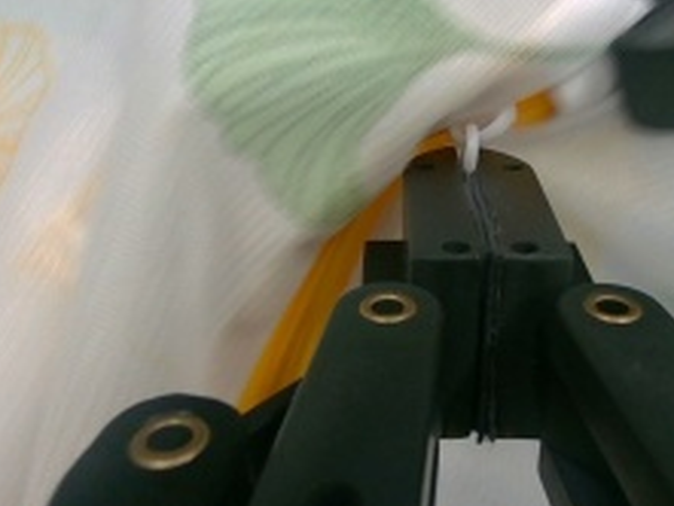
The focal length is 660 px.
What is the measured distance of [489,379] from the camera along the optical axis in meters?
0.082

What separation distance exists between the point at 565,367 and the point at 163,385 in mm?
81

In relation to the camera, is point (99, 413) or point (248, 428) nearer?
point (248, 428)

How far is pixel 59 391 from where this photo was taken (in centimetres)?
13.5

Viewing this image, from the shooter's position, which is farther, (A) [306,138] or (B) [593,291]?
(A) [306,138]

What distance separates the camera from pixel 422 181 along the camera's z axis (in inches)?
3.84

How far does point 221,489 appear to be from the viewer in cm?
5.5

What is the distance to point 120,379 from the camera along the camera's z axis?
0.135 m

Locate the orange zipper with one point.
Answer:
(300, 327)

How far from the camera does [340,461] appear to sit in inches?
2.13

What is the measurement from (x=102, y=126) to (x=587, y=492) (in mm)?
145

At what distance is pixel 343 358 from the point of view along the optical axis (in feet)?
0.223

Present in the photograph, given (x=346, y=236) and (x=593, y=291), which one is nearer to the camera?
(x=593, y=291)

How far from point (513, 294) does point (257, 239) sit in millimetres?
48

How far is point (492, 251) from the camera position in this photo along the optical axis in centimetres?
7.9

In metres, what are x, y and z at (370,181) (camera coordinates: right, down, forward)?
(0.005, -0.011, 0.104)

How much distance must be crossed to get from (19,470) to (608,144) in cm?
12.2

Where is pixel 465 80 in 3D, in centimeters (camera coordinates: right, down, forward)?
(2.0, -2.6, 9.9)
